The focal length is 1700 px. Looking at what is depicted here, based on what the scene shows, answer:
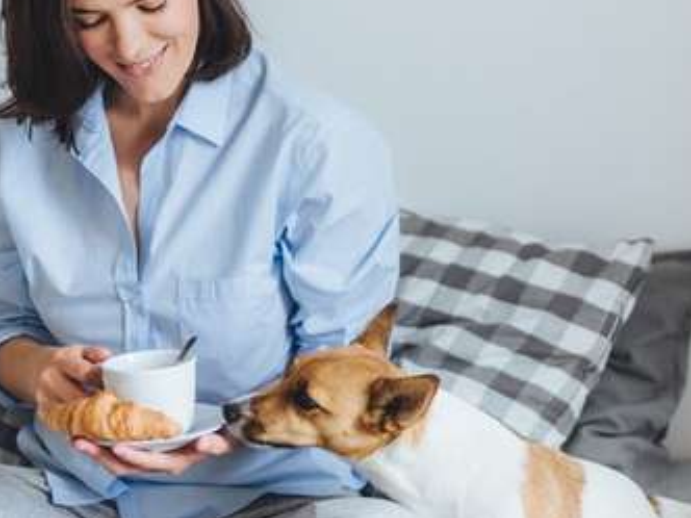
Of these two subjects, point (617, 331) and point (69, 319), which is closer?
point (69, 319)

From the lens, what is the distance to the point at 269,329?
1836mm

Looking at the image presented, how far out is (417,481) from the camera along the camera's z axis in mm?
1701

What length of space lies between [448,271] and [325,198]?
0.44 m

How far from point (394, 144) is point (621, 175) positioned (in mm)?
313

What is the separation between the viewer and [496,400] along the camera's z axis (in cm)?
210

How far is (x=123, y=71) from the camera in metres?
1.74

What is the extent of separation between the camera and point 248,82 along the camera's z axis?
1.87m

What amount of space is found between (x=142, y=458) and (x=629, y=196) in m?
0.91

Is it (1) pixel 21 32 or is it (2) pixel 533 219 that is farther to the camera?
(2) pixel 533 219

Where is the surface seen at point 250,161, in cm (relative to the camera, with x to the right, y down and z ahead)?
(-10, -11, 184)

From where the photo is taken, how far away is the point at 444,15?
2.27m

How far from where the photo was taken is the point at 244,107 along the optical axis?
1861 millimetres

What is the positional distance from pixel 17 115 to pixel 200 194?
222 millimetres

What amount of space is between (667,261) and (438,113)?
367 millimetres

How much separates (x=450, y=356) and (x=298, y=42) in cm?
50

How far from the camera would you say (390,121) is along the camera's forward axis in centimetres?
233

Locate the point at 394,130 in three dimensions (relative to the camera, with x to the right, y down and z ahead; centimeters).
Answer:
(7, -18, 233)

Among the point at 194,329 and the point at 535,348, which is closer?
the point at 194,329

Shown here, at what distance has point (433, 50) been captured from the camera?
229 cm

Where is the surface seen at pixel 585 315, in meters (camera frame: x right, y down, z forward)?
(0.31, 0.07, 2.18)
